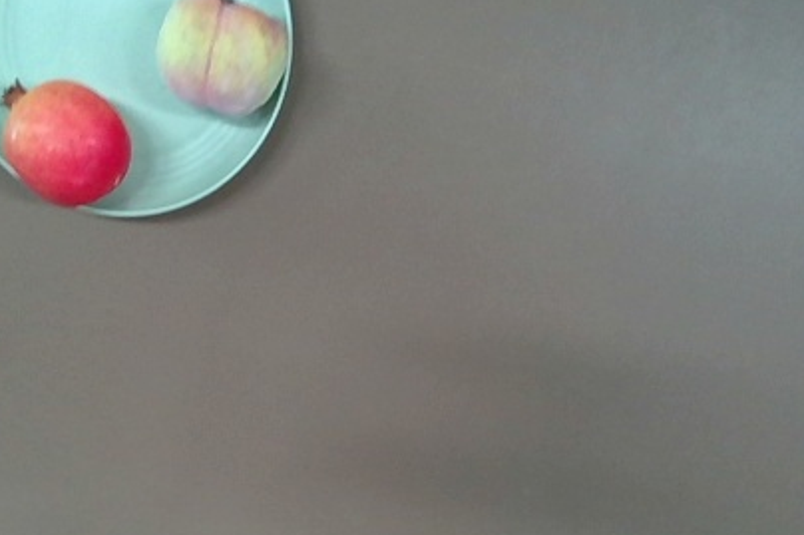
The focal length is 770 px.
the red fruit at column 66, row 142 width estimate (millimeters)	80
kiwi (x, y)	not found
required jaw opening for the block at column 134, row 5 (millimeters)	not in this picture
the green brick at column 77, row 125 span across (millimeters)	not visible
